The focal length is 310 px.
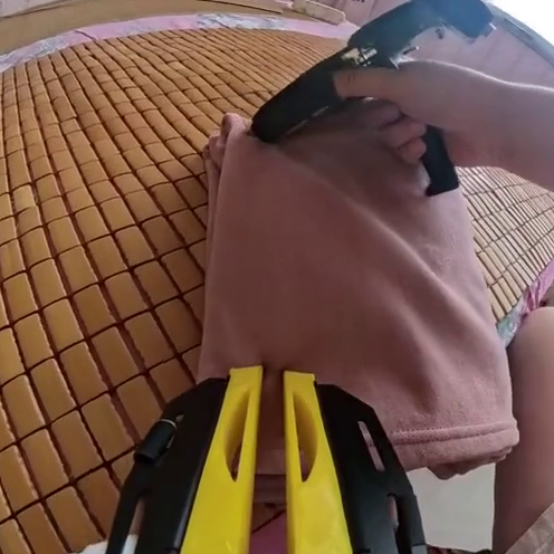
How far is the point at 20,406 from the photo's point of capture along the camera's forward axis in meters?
0.151

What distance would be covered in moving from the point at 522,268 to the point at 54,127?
65.7cm

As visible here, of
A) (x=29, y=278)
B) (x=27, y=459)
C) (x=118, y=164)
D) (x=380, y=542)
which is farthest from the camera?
(x=118, y=164)

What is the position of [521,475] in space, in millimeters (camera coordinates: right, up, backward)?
(257, -181, -216)

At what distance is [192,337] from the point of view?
206 millimetres

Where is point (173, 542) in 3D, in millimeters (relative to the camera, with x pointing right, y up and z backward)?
(-23, -55, -48)

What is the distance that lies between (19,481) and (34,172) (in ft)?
0.970

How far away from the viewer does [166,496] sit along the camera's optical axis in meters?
0.059

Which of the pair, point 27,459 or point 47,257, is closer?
point 27,459

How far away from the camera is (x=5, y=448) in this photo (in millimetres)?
133

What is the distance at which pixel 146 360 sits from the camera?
0.190m

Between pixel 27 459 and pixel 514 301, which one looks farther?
pixel 514 301

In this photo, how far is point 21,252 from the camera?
0.705ft

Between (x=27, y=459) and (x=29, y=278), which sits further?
(x=29, y=278)

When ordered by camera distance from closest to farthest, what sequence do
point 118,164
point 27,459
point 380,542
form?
point 380,542 → point 27,459 → point 118,164

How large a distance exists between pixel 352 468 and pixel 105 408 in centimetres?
16.3

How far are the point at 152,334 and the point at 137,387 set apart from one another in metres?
0.038

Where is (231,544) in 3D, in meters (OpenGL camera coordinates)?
(-0.010, -0.055, -0.049)

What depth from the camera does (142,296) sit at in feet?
0.708

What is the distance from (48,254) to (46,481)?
0.567 ft

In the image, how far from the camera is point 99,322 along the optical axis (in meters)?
0.197

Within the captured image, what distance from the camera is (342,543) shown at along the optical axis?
0.162ft

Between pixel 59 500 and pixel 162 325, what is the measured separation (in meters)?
0.134
